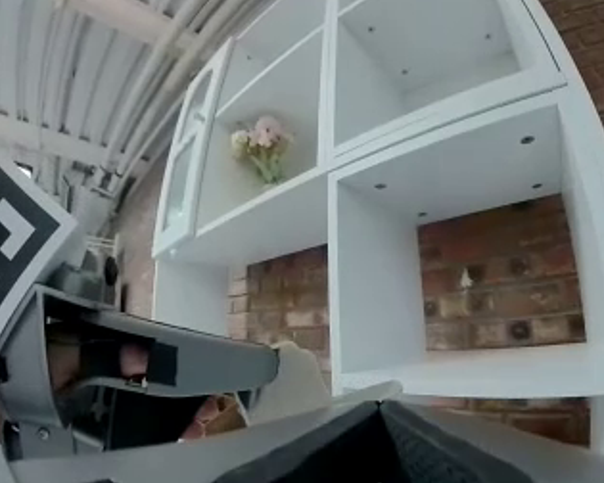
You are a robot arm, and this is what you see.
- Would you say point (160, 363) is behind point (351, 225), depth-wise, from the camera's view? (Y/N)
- N
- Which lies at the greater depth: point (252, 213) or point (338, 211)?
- Point (252, 213)
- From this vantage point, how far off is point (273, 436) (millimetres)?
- Approx. 78 mm
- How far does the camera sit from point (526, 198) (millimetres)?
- Approx. 355 mm
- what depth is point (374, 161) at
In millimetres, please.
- Approx. 317 mm
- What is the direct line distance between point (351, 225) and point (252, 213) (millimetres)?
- Approx. 224 mm
